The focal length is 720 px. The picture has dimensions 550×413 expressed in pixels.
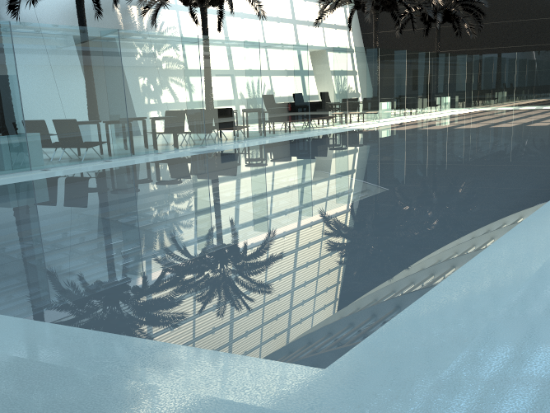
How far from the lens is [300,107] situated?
2307 cm

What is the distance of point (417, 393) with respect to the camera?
2.99 m

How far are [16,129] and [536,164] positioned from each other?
9.24 metres

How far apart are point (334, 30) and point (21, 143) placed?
28.7m

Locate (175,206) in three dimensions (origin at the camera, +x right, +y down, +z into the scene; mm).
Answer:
(-1218, 11, 8940)

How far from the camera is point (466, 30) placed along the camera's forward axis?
131 feet

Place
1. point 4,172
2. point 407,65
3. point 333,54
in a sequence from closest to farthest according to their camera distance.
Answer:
point 4,172
point 333,54
point 407,65

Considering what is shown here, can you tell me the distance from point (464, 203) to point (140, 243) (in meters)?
3.74

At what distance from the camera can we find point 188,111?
716 inches

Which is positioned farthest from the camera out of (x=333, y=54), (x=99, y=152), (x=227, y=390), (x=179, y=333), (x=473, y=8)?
(x=473, y=8)

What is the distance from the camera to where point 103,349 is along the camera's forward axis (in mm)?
3784

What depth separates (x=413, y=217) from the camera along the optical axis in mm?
7461

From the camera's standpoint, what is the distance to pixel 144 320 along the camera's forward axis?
4.31m

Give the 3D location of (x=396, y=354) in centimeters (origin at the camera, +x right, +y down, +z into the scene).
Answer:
(60, 73, 350)

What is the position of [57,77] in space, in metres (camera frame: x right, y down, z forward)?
(-4.23, -2.46, 14.58)

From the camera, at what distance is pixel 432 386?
302 cm

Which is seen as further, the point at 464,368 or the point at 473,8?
the point at 473,8

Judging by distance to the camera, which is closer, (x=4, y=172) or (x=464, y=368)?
(x=464, y=368)

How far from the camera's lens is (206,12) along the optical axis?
25.9 metres

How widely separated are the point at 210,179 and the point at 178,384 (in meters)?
8.62

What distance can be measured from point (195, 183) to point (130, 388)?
8216 mm

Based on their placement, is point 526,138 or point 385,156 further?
point 526,138

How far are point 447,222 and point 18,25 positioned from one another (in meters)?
9.86
